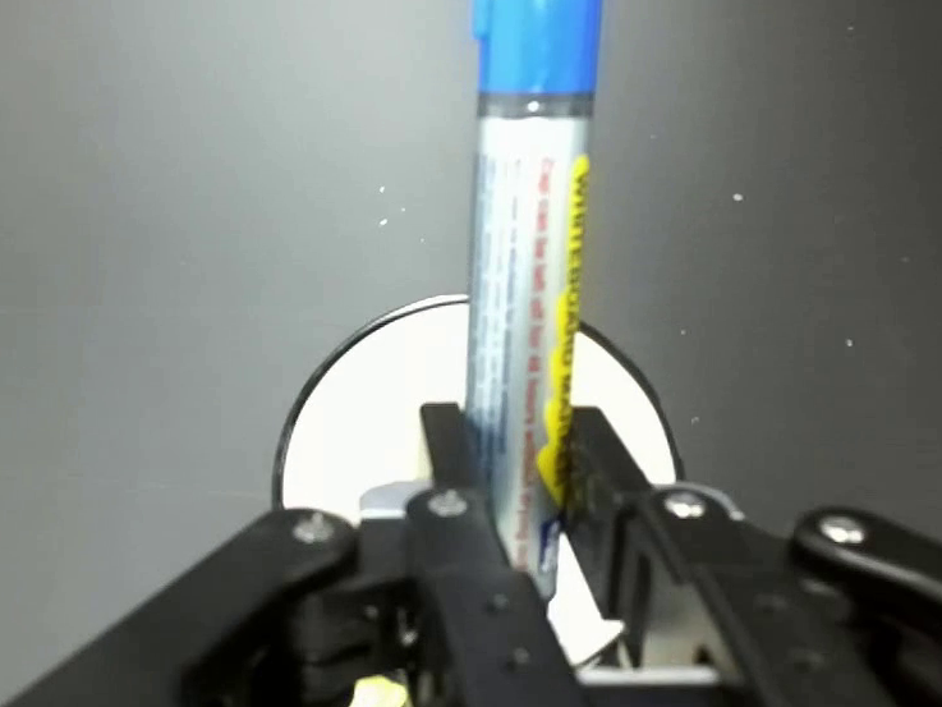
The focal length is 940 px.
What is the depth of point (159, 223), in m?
0.352
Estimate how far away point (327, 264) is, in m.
0.336
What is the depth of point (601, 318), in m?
0.313
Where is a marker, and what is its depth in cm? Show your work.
Position in the image: (531, 240)
Opposite edges: (472, 240), (582, 245)
Span in the image = √((582 - 472)² + (245 - 240)²) = 110 px
True span ≈ 1.7 cm
Distance from the camera = focal length · true span / span in the image = 940 · 1.7 / 110 = 14.5 cm
